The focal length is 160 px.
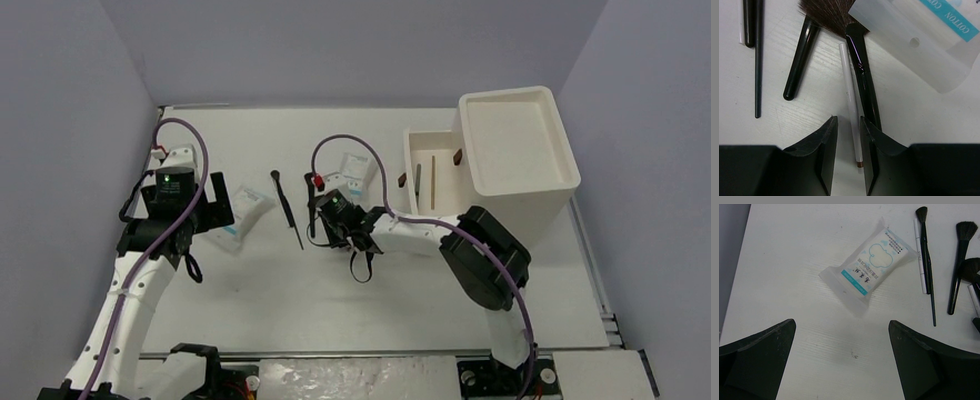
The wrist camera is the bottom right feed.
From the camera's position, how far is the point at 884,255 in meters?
0.28

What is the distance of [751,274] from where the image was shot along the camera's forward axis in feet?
1.08

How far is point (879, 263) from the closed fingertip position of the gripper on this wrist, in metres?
0.17

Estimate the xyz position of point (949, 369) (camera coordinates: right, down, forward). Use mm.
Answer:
(40, 25, 62)

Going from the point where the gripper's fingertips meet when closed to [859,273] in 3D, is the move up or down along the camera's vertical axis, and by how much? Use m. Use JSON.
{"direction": "up", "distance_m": 0.073}

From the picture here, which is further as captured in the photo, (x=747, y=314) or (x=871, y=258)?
(x=747, y=314)

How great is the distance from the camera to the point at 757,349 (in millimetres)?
89

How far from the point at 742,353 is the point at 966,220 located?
429 mm

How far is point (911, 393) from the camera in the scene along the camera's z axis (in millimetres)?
99

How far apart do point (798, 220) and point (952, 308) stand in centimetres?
36.2

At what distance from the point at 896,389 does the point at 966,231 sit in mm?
349

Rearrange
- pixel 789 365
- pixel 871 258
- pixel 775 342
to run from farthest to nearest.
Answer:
pixel 789 365
pixel 871 258
pixel 775 342

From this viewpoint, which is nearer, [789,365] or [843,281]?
[843,281]

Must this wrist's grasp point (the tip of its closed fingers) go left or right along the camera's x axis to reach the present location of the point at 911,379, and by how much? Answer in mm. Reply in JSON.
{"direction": "right", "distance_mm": 45}

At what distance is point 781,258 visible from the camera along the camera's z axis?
328 mm

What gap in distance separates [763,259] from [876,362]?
1.039 ft

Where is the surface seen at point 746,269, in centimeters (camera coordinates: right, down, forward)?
(-21.2, -7.3, 32.9)

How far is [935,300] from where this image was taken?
1.066 feet

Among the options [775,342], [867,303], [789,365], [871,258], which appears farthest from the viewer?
[789,365]

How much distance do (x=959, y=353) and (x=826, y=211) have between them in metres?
0.34

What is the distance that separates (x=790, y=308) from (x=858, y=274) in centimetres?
15.8

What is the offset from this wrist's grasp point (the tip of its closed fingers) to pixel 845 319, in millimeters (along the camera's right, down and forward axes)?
(2, 14, 178)

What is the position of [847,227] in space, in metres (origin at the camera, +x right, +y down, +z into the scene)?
(-0.001, -0.159, 0.325)

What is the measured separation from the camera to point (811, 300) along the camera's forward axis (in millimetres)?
328

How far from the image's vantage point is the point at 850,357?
329 millimetres

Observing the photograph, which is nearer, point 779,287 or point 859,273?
point 859,273

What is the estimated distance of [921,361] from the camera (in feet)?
0.28
